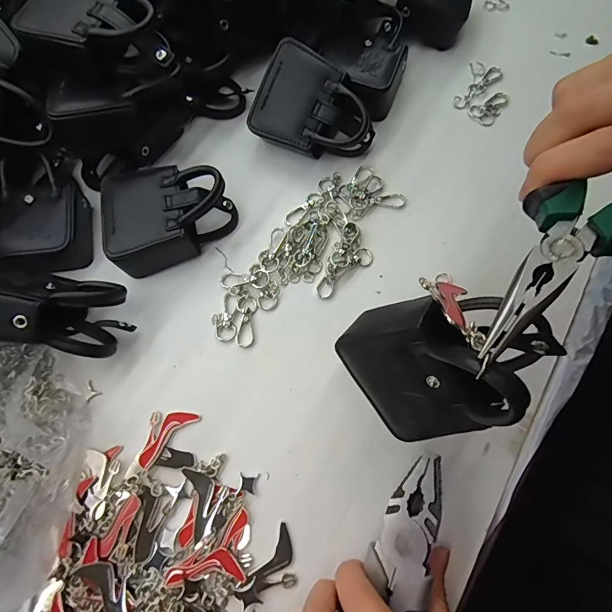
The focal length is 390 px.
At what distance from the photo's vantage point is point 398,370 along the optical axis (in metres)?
0.208

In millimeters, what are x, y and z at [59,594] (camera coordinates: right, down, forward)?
(-149, 175, 239)

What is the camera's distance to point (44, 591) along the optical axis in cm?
24.3

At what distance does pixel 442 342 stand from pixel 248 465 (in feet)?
0.520

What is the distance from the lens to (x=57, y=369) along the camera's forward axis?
0.953 feet

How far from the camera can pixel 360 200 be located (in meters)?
0.326

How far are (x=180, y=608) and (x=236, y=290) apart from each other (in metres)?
0.204

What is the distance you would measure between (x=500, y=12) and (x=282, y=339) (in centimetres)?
40.0

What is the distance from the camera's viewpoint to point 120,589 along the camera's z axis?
237 millimetres

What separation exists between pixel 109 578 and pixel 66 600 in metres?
0.029

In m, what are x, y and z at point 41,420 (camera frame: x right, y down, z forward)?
(-0.180, 0.078, 0.269)

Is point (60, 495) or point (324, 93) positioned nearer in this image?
point (60, 495)

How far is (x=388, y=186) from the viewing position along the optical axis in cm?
33.4

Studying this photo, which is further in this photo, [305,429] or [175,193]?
[175,193]

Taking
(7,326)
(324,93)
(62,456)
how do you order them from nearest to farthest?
(7,326)
(62,456)
(324,93)

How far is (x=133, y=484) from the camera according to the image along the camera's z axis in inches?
10.22

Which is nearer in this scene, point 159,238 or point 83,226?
point 159,238

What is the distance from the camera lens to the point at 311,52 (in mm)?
311

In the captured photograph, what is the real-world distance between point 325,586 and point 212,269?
224 millimetres

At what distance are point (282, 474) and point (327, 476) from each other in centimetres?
3.0

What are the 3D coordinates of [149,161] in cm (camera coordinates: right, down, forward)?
(-13.9, -12.8, 35.0)

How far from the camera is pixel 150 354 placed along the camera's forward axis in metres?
0.296

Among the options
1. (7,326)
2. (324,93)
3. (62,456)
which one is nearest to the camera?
(7,326)
